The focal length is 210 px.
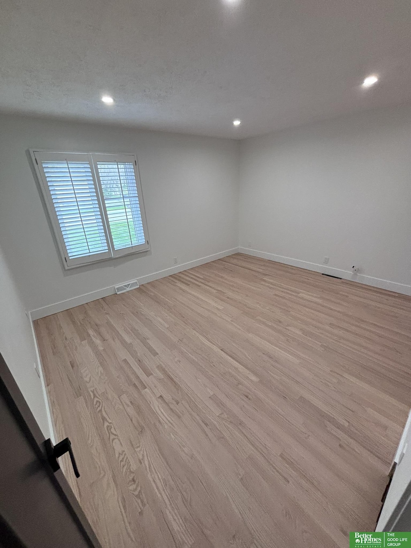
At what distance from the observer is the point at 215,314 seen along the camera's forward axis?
2.78m

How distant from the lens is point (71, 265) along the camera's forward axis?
296 cm

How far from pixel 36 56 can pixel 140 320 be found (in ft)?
7.95

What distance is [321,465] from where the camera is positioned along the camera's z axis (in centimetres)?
127

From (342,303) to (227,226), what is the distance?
2.82m

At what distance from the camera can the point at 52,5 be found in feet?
3.22

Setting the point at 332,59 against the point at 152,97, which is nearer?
the point at 332,59

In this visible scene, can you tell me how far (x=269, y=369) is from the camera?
6.32 feet

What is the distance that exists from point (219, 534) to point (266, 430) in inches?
22.9

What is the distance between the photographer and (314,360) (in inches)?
78.8

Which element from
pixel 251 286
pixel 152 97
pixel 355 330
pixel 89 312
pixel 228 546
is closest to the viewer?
pixel 228 546

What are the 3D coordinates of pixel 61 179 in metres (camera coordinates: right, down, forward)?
(-1.81, -1.19, 2.65)

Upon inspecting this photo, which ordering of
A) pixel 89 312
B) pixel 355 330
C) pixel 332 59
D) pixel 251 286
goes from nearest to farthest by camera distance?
1. pixel 332 59
2. pixel 355 330
3. pixel 89 312
4. pixel 251 286

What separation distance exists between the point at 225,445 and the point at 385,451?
1.00 m

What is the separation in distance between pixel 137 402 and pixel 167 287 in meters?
2.11

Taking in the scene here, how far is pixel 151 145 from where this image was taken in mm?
3307

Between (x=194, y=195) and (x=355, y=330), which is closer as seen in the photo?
(x=355, y=330)

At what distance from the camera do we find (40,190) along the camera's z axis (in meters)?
2.56

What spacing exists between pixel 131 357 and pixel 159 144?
10.4 feet

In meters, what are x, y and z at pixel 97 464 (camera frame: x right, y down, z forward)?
(-0.68, 1.19, 1.32)

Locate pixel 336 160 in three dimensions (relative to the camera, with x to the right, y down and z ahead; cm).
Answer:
(203, -175, 326)

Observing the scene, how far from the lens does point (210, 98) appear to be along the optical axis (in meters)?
2.12

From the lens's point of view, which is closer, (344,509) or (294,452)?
(344,509)
